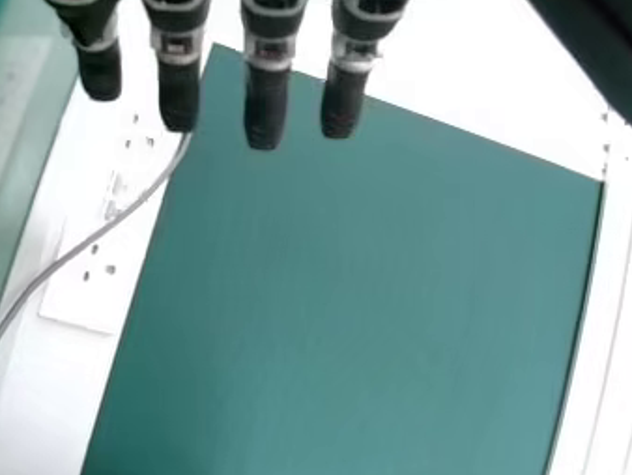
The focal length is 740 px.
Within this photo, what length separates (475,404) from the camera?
643 millimetres

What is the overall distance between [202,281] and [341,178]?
145mm

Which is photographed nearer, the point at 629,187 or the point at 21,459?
the point at 21,459

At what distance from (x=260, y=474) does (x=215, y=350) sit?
0.105 metres

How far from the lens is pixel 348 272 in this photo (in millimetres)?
611

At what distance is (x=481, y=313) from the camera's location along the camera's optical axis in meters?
0.654

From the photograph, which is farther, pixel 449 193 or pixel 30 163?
pixel 449 193

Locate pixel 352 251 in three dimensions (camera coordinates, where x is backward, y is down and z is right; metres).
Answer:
(-0.614, 0.012, 0.030)

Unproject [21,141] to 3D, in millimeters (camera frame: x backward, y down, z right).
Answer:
(-419, -56, -177)

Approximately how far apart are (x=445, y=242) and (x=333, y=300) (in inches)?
4.64

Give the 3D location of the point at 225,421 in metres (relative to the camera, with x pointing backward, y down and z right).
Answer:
(-0.563, 0.143, -0.068)

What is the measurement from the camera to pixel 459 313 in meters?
0.645

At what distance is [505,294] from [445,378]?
0.316 ft

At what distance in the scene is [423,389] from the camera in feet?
2.053

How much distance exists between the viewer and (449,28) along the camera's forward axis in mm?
679

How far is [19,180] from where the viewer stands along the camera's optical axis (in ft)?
1.444

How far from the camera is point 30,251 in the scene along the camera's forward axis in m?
0.493

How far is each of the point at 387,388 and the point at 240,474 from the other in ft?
0.462

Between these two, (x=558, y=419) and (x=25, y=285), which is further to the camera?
(x=558, y=419)

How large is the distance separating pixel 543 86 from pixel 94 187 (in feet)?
1.469

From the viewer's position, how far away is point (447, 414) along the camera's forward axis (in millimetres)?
632
